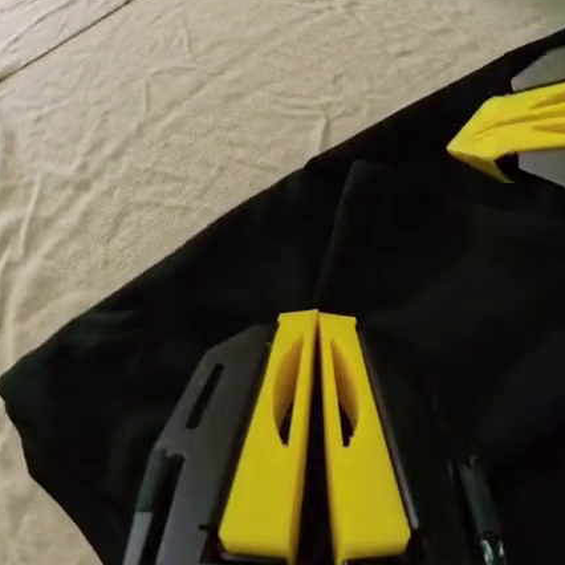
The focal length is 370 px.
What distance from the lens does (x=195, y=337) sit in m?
0.17

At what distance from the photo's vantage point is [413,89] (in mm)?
220

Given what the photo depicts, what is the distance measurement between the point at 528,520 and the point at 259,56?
0.32 m

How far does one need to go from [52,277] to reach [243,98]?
0.520 ft

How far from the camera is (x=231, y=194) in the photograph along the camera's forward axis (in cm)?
20.1

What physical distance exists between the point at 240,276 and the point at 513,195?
15.6cm

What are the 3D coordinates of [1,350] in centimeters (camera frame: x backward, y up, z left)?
(-18.4, -3.6, 16.8)

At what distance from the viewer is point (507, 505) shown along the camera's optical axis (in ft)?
0.42

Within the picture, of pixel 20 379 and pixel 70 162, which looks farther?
pixel 70 162

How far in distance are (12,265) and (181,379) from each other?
0.463 ft

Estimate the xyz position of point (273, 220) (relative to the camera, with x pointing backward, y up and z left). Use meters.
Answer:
(-0.185, 0.031, 0.004)

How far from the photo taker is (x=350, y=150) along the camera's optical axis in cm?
19.5

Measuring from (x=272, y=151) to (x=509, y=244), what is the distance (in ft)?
0.46

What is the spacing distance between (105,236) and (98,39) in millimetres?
209

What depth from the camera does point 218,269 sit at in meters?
0.18

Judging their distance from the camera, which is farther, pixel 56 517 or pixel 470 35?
pixel 470 35

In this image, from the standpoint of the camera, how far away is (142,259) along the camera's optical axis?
193 millimetres

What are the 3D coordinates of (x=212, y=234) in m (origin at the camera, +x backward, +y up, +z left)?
(-0.184, 0.024, 0.035)

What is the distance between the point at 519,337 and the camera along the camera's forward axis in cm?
15.3

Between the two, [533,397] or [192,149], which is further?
[192,149]

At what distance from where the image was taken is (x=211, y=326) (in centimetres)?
17.0
